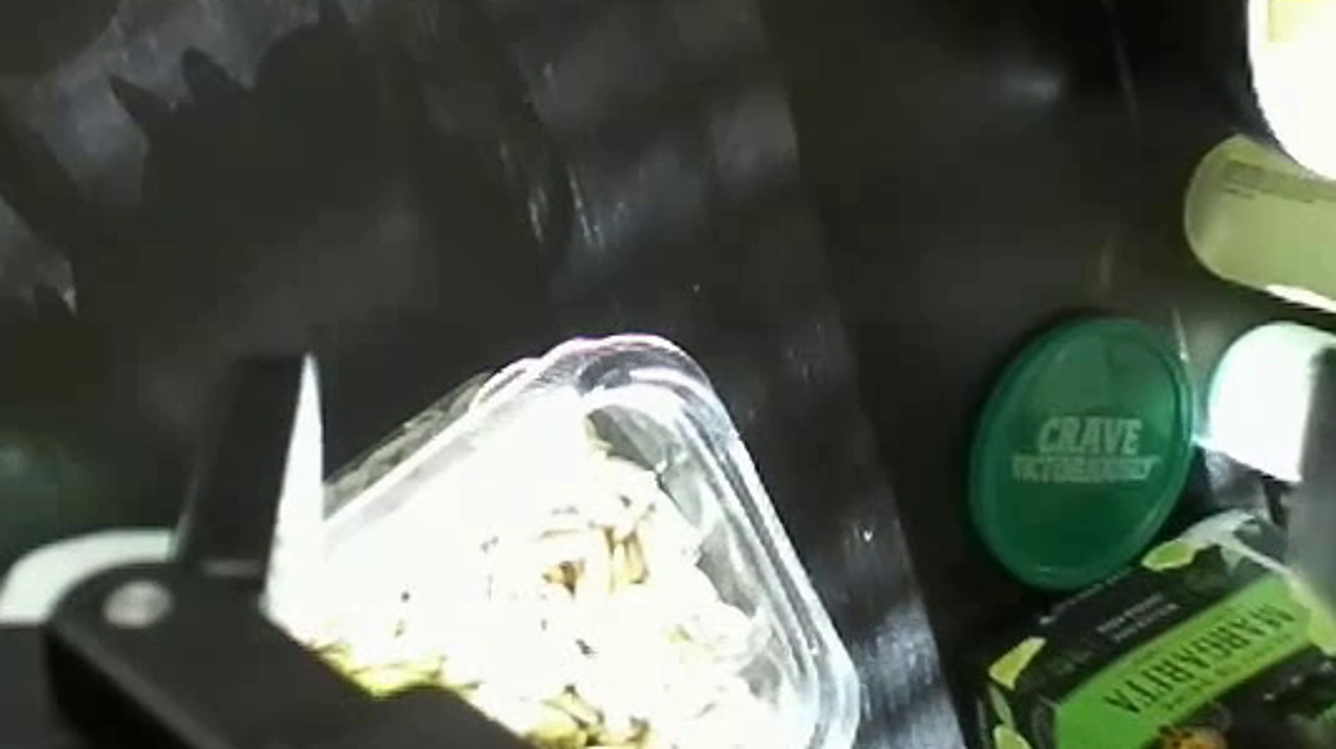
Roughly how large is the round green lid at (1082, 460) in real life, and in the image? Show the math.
Actual span ≈ 8.7 cm
Edge pixels: (1082, 314), (1082, 589)
Span in pixels = 589 − 314 = 275 px
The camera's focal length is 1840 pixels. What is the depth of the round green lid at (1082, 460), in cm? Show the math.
Depth = focal length × actual span ÷ span in pixels = 1840 × 8.7 ÷ 275 = 58.2 cm
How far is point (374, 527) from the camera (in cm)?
39.8
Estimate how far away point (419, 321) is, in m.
0.453
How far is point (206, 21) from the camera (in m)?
0.413
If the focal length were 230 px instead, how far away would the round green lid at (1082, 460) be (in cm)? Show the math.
Depth = focal length × actual span ÷ span in pixels = 230 × 8.7 ÷ 275 = 7.3 cm
